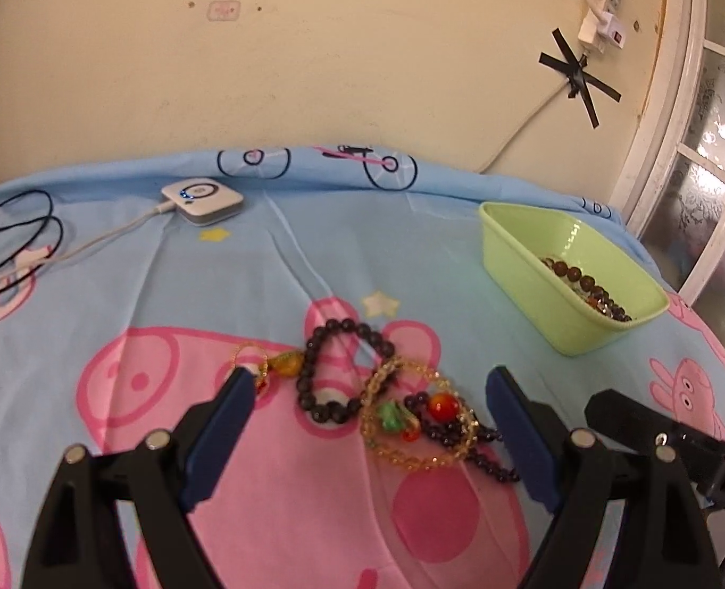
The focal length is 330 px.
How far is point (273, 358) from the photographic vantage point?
0.17 metres

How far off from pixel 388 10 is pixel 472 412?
1.306ft

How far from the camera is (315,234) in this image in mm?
282

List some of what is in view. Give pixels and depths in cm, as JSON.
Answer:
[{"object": "blue cartoon-pig bedsheet", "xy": [280, 282], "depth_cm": 22.6}]

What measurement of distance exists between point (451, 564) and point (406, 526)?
29 millimetres

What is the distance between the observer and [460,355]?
0.20m

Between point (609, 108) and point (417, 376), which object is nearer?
point (417, 376)

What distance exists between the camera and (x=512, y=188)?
42.2 centimetres

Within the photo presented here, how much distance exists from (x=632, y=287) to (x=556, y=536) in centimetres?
33.0

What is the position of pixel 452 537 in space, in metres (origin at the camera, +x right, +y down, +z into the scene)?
(0.039, 0.108, 0.112)

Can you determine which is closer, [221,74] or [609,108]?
[221,74]

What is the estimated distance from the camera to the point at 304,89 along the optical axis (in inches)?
12.29

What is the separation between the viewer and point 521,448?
0.254 ft

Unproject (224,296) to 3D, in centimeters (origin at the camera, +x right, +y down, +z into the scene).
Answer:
(-9.2, 0.1, 20.6)

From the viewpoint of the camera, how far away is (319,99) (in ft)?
1.06

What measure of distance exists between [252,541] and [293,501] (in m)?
0.03

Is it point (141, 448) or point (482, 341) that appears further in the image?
point (482, 341)

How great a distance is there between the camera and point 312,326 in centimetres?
19.9
